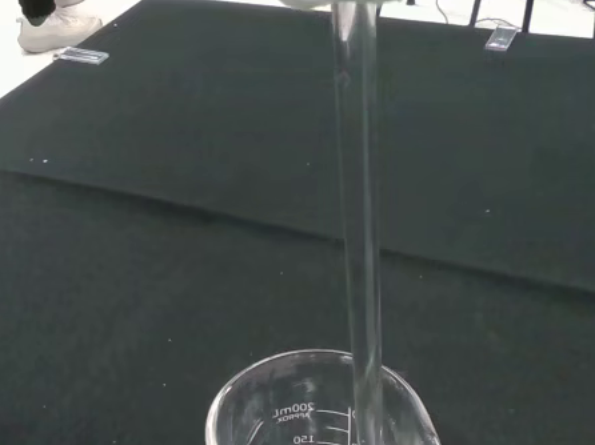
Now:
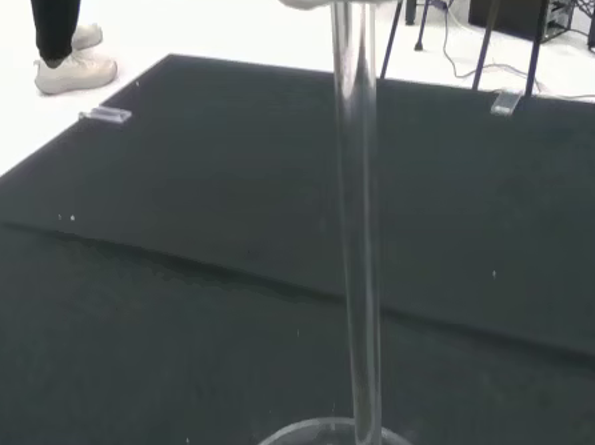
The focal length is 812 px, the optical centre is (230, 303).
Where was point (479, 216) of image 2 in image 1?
[472, 153]
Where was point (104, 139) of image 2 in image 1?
[79, 80]
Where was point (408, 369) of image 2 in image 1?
[397, 309]
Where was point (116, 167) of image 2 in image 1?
[92, 108]
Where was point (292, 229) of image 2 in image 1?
[276, 169]
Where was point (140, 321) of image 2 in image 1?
[115, 264]
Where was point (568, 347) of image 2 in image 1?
[566, 283]
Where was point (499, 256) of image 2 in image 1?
[493, 193]
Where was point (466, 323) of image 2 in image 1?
[458, 261]
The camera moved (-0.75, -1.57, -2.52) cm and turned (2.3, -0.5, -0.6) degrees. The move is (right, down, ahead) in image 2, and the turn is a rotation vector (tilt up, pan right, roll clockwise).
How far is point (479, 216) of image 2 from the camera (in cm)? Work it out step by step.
Match in image 1: (472, 153)
Lens distortion: small
Corrected for the turn = (472, 153) rotated by (-2.3, 0.5, 0.6) degrees = (480, 189)
Disparity in y = 189 - 216 = -27 px
Pixels from centre = 189 - 303 = -114 px
Depth = (focal length * move down - pixels from centre * move ahead) / disparity = (812 * (-1.57) - (-114) * (-2.52)) / (-27) = (-1274.84 - 287.28) / (-27) = -1562.12 / (-27) = 57.9 cm
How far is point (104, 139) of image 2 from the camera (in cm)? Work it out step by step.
Match in image 1: (79, 80)
Lens distortion: small
Corrected for the turn = (79, 80) rotated by (-2.3, 0.5, 0.6) degrees = (90, 114)
Disparity in y = 114 - 139 = -25 px
Pixels from centre = 114 - 303 = -189 px
Depth = (focal length * move down - pixels from centre * move ahead) / disparity = (812 * (-1.57) - (-189) * (-2.52)) / (-25) = (-1274.84 - 476.28) / (-25) = -1751.12 / (-25) = 70.0 cm
